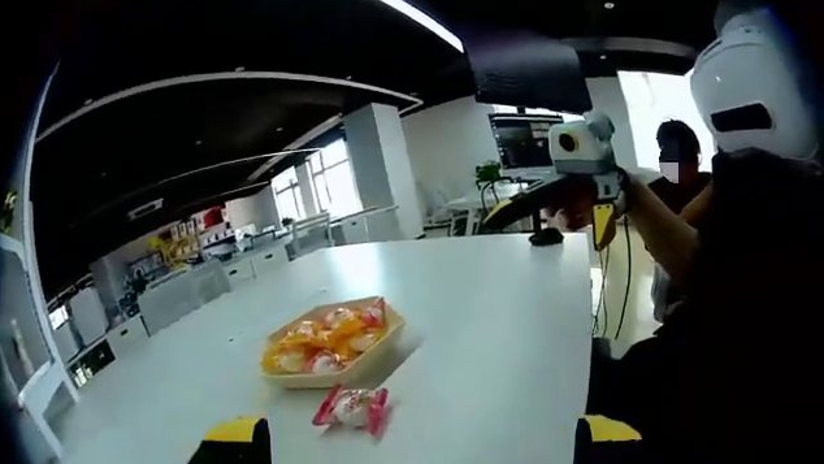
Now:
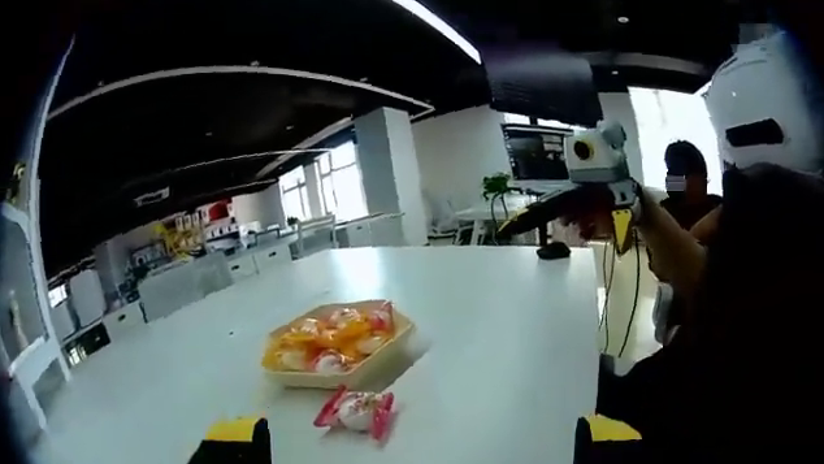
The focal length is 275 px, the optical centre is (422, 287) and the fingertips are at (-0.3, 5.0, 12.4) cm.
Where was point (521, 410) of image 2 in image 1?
[513, 400]
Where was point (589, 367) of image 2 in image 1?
[581, 354]
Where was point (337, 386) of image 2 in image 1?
[333, 385]
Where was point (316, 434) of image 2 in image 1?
[315, 433]
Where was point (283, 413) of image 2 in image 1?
[283, 414]
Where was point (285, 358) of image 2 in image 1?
[282, 361]
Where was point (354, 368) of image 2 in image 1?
[348, 366]
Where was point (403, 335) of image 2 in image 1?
[395, 332]
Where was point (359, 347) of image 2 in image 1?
[352, 345]
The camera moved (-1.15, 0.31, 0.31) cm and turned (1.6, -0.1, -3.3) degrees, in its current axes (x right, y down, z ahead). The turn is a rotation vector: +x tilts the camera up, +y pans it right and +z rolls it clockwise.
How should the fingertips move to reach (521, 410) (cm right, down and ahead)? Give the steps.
In image 1: (513, 400)
Lens distortion: too large to triangulate
Depth by eye ≈ 21.3 cm
Right of the camera ≈ 8.7 cm
Down from the camera ≈ 10.7 cm
Offset = (right, down, depth) - fingertips = (8.7, 10.7, 21.3) - (-0.3, 5.0, 12.4) = (9.0, 5.7, 8.9) cm
Between the fingers? no
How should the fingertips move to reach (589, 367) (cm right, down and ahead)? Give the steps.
In image 1: (581, 354)
Lens distortion: too large to triangulate
Depth by eye ≈ 24.3 cm
Right of the camera ≈ 17.7 cm
Down from the camera ≈ 8.4 cm
Offset = (right, down, depth) - fingertips = (17.7, 8.4, 24.3) - (-0.3, 5.0, 12.4) = (18.0, 3.4, 11.9) cm
Between the fingers? no
